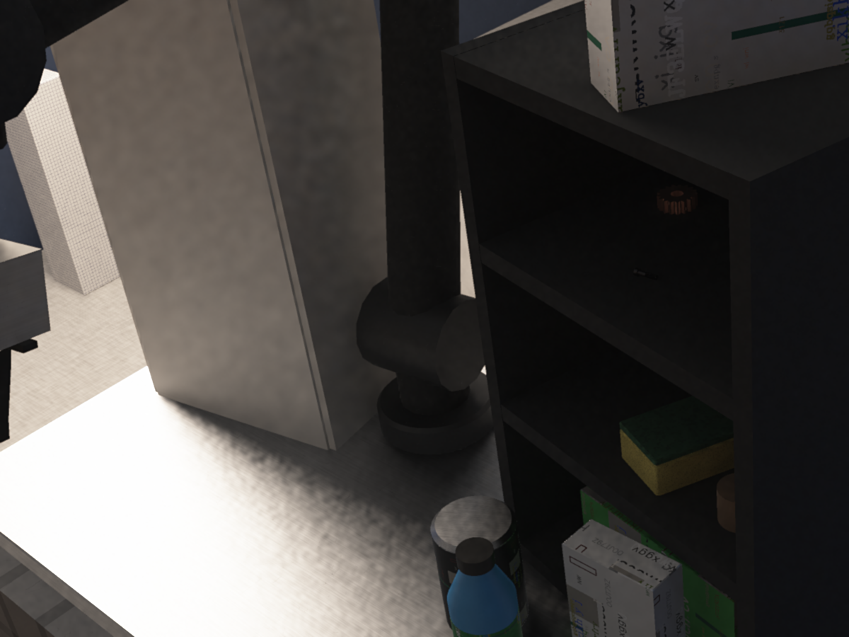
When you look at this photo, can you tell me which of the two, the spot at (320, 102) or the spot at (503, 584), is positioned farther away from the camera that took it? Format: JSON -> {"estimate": "spot at (320, 102)"}
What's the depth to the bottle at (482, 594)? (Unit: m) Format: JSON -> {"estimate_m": 1.00}
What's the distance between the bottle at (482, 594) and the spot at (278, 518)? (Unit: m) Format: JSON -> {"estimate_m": 0.37}
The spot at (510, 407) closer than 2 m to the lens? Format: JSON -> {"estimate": true}
